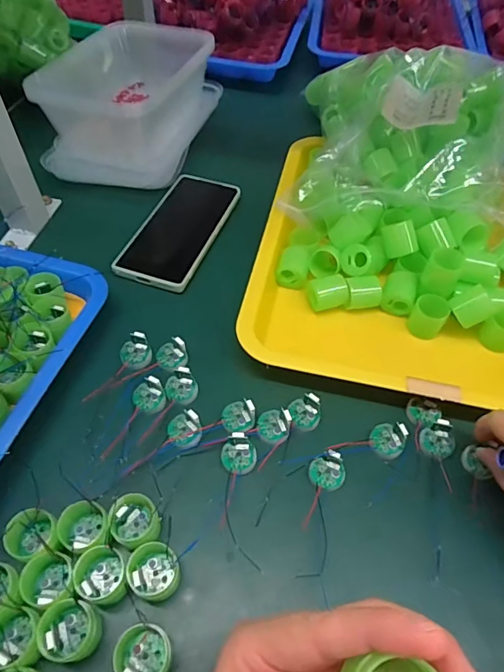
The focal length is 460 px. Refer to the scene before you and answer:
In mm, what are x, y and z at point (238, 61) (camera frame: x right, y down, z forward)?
(-20, -395, 658)

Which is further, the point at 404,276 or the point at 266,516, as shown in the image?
the point at 404,276

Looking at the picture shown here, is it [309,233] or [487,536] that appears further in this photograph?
[309,233]

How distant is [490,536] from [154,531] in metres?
0.230

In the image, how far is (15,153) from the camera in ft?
1.358

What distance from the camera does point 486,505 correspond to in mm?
325

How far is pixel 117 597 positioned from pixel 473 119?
1.837ft

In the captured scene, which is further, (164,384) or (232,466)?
(164,384)

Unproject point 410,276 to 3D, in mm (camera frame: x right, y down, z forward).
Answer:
(141, -53, 408)

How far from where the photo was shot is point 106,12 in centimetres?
74.2

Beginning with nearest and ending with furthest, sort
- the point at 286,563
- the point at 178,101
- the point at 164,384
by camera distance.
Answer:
the point at 286,563 → the point at 164,384 → the point at 178,101

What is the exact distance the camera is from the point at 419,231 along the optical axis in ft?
1.393

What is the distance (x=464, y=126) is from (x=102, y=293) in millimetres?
396

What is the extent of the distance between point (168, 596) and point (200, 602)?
21 mm

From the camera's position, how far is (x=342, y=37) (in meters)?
0.685

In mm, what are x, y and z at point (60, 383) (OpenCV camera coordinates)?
(-155, 38, 370)

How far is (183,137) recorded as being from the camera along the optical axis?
54.4 centimetres

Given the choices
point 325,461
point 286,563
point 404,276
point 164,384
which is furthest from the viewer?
point 404,276

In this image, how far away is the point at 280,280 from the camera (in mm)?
429

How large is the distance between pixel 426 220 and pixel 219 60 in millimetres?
409

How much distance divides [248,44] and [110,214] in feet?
1.228

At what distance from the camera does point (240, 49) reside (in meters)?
0.668

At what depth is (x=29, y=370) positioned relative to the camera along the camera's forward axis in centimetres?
35.3
